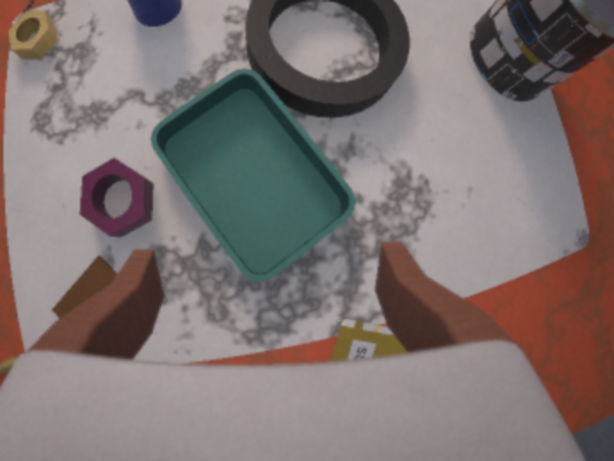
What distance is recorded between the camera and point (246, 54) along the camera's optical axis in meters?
0.23

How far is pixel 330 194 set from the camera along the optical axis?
229mm

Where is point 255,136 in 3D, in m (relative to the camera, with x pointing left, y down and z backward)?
(0.030, -0.056, -0.225)

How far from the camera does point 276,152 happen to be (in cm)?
22.6

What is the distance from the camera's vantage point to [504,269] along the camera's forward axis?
0.24 meters

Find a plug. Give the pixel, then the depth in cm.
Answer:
[2, 367], 19.0 cm

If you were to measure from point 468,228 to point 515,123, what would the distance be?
89 millimetres

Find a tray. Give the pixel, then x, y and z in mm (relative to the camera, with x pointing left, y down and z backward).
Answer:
(253, 173), at (31, -33, -224)

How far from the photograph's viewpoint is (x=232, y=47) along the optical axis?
0.751ft

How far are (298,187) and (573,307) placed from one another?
23.0cm

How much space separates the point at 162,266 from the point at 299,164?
0.10m

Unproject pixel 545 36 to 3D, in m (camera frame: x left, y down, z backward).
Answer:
(-0.141, -0.103, -0.177)

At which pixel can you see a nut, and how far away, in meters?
(98, 191), 0.203 meters

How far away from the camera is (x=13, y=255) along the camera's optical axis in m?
0.20

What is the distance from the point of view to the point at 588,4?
143 millimetres

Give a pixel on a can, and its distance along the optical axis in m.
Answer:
(552, 20), 0.165 m

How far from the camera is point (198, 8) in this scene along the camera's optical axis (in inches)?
8.95
